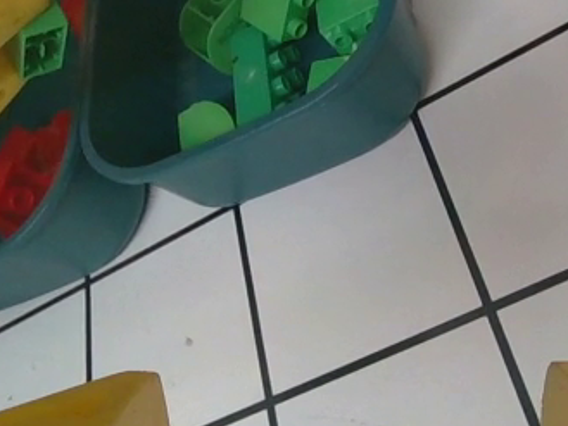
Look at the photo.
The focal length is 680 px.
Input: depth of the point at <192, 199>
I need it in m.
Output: 0.329m
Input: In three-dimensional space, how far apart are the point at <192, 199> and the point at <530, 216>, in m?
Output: 0.156m
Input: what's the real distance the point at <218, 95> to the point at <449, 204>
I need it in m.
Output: 0.153m
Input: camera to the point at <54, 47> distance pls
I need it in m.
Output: 0.246m
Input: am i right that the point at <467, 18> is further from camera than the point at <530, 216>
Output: yes
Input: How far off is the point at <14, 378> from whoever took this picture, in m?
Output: 0.384m
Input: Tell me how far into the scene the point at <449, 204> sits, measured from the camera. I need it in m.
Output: 0.278m
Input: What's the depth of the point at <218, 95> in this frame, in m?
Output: 0.373m
